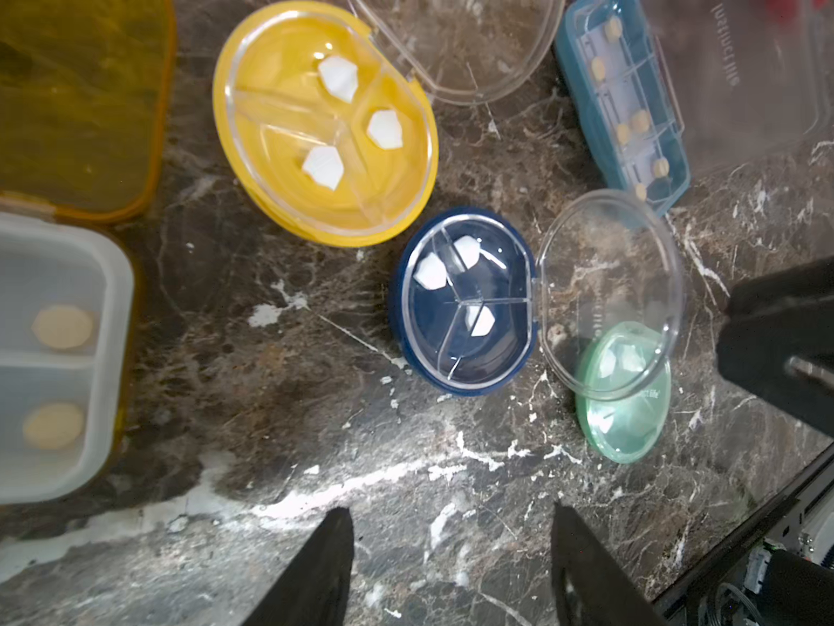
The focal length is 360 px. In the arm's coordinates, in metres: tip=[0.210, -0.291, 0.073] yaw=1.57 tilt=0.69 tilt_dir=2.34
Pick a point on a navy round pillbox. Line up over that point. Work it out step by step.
Navy round pillbox: pixel (463, 301)
Spot straight below the gripper: (370, 454)
Offset right in the picture ≈ 0.039 m
Offset up in the picture ≈ 0.059 m
Picture right, in the arm's axes = (cos(yaw), sin(yaw)) = (cos(1.57), sin(1.57)) = (0.001, 1.000)
Picture up, in the arm's axes = (-sin(yaw), cos(yaw)) = (-1.000, 0.001)
Move = offset right × picture right + offset up × picture up = 0.039 × (0.001, 1.000) + 0.059 × (-1.000, 0.001) = (-0.059, 0.039) m
New position = tip + move = (0.210, -0.291) + (-0.059, 0.039) = (0.151, -0.252) m
Distance to move = √((-0.059)² + 0.039²) = 0.071 m
Lined up to begin with (within 0.02 m)? 0.071 ≥ 0.02, so no
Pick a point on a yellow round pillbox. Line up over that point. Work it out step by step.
Yellow round pillbox: pixel (322, 122)
Spot straight below the gripper: (370, 454)
Offset right in the picture ≈ -0.020 m
Offset up in the picture ≈ 0.119 m
Picture right, in the arm's axes = (cos(yaw), sin(yaw)) = (cos(1.57), sin(1.57)) = (0.001, 1.000)
Picture up, in the arm's axes = (-sin(yaw), cos(yaw)) = (-1.000, 0.001)
Move = offset right × picture right + offset up × picture up = -0.020 × (0.001, 1.000) + 0.119 × (-1.000, 0.001) = (-0.119, -0.020) m
New position = tip + move = (0.210, -0.291) + (-0.119, -0.020) = (0.091, -0.311) m
Distance to move = √((-0.119)² + (-0.020)²) = 0.121 m
Lined up to begin with (within 0.02 m)? 0.121 ≥ 0.02, so no
